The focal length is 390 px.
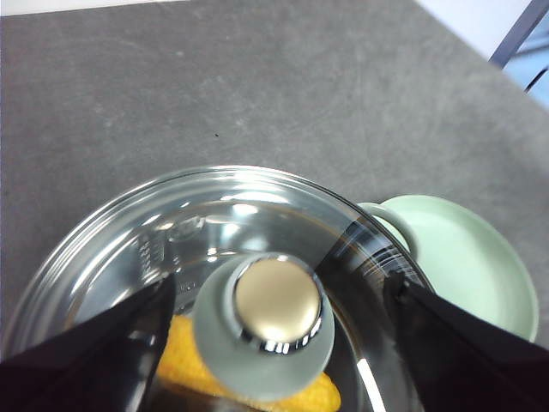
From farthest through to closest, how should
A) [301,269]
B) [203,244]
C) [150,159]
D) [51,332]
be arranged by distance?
[150,159] > [203,244] > [51,332] > [301,269]

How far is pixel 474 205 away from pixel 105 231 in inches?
18.28

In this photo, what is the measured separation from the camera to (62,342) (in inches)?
3.40

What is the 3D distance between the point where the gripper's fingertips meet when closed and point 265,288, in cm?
4.3

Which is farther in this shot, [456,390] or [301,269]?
[301,269]

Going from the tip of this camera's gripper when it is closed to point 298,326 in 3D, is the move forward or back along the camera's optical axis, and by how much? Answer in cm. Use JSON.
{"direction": "forward", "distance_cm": 3.4}

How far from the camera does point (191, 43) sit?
0.586 metres

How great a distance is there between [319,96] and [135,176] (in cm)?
29.8

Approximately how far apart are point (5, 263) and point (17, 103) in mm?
209

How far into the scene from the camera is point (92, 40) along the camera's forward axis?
0.540m

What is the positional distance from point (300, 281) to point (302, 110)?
0.415 meters

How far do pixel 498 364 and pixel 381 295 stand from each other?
0.663 ft

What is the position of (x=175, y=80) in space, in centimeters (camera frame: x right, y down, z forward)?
(-14.3, -17.2, 53.1)

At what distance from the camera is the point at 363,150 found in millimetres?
538

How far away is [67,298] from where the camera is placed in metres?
0.220

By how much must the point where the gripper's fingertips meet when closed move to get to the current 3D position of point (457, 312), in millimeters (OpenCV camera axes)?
(45, 0, -33)

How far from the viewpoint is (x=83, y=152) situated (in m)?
0.430

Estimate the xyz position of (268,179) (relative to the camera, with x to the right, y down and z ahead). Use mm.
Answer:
(-9, -20, 291)

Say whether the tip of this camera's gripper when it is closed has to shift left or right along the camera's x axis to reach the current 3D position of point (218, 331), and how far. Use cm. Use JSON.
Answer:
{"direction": "left", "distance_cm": 2.9}

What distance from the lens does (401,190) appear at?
0.509 meters

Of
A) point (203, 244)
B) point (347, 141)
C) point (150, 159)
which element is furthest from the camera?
point (347, 141)

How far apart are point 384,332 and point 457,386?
0.188 meters

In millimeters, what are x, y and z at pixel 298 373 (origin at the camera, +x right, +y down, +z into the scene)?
(8, 76, 179)

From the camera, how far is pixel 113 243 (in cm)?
24.4

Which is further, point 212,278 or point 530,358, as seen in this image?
point 212,278

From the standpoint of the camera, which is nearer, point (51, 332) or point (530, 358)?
point (530, 358)

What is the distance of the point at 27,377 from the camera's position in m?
0.066
